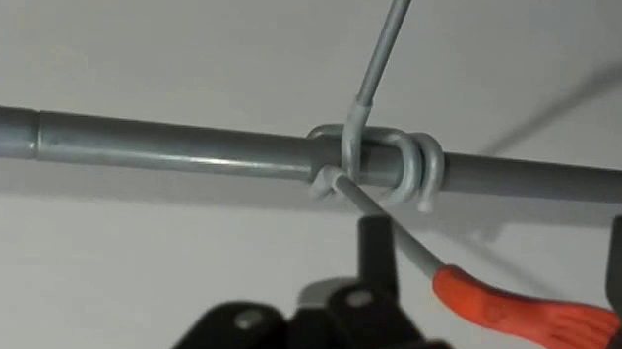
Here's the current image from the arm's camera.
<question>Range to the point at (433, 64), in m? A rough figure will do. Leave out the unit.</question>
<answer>0.69</answer>
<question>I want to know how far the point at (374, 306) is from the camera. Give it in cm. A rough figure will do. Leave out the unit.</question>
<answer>12</answer>
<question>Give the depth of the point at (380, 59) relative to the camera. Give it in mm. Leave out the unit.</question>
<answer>413</answer>
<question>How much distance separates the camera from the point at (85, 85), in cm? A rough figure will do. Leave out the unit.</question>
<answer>57</answer>
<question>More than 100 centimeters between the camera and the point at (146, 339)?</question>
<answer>Nope</answer>
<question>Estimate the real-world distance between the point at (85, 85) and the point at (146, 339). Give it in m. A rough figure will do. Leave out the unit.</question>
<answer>0.20</answer>
